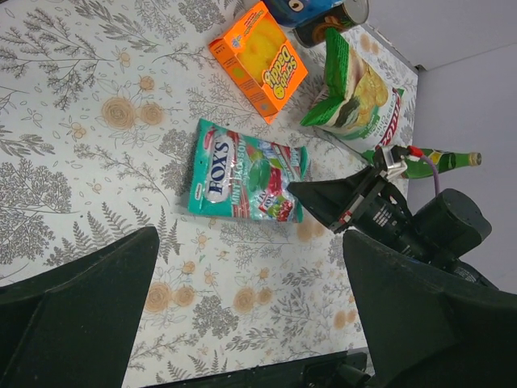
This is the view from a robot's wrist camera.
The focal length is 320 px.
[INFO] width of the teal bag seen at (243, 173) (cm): 12
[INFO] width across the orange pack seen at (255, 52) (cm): 13
